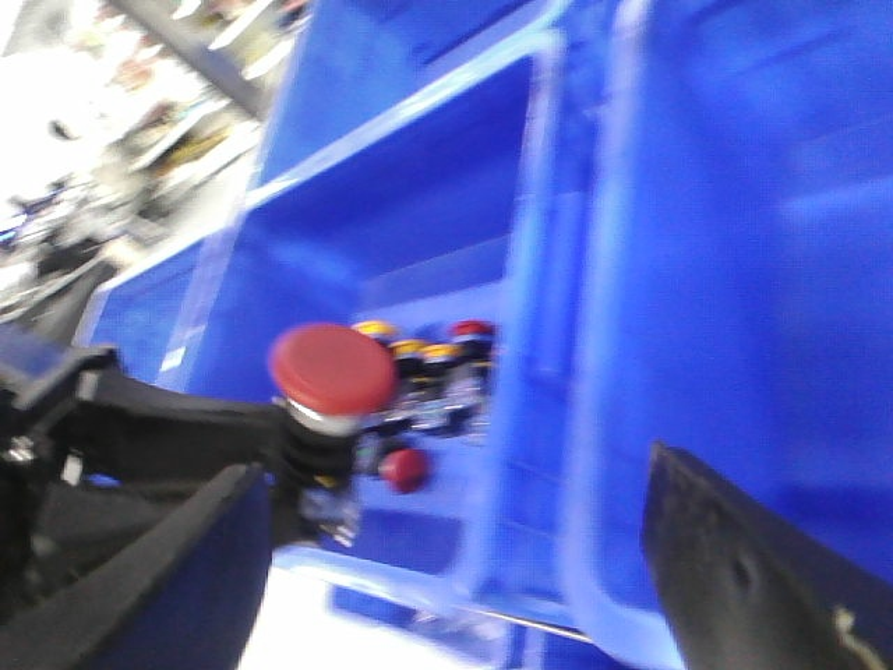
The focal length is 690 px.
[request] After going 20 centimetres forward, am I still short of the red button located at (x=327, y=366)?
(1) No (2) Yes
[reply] 1
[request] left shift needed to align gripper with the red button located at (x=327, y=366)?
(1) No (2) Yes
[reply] 2
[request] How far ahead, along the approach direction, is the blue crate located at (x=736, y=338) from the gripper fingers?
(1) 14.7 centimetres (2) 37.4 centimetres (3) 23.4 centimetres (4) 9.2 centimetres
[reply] 3
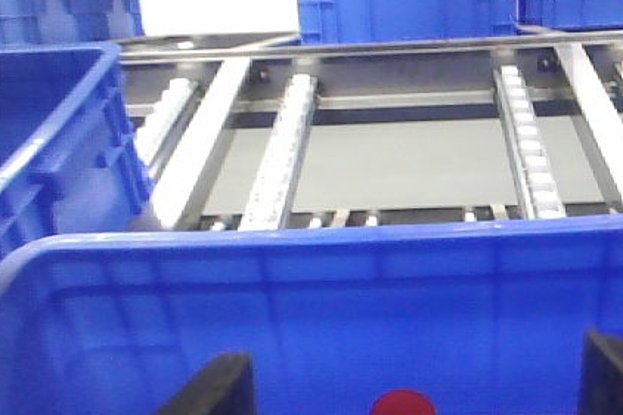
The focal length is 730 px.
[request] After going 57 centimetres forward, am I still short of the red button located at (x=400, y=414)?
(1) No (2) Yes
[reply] 1
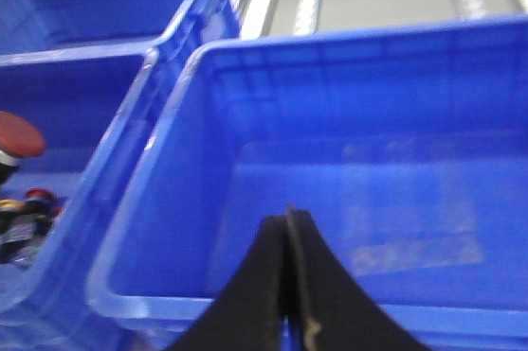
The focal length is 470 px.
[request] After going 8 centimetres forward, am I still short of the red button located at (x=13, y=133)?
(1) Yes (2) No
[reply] 1
